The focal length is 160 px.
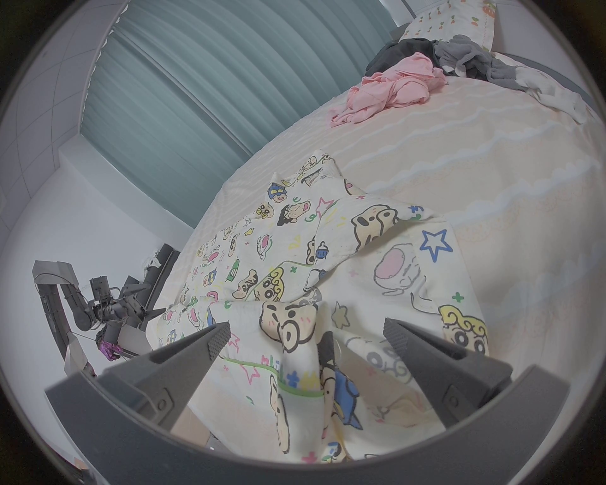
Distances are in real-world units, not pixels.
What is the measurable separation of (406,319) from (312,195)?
17.2 centimetres

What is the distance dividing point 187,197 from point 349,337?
2.412 m

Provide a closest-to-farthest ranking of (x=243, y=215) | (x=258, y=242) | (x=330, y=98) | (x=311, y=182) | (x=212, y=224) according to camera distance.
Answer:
(x=311, y=182)
(x=258, y=242)
(x=243, y=215)
(x=212, y=224)
(x=330, y=98)

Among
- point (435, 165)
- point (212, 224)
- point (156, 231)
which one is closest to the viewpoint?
point (435, 165)

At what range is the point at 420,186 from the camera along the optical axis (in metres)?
0.139

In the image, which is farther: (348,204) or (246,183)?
(246,183)

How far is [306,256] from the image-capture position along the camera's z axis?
18.9 centimetres

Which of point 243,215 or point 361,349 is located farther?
point 243,215

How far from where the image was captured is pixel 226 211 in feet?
2.011

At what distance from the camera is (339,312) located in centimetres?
11.6

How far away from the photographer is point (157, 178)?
5.122 ft

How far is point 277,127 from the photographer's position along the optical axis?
124.1 centimetres

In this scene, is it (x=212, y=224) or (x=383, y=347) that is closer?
(x=383, y=347)

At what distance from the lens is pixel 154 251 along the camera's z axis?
70.41 inches

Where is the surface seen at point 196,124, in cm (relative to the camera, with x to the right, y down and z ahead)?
(-100.2, -111.3, 115.0)

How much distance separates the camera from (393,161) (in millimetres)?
182

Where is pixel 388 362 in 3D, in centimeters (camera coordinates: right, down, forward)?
(5.6, 7.7, 8.3)

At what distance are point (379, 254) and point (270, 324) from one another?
0.102 meters

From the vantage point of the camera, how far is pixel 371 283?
122mm

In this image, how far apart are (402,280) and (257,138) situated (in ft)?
5.368

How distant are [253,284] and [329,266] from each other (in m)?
0.120

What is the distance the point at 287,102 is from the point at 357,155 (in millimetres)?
1316

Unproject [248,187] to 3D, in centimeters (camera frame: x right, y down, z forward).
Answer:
(-21.6, -21.9, 61.2)
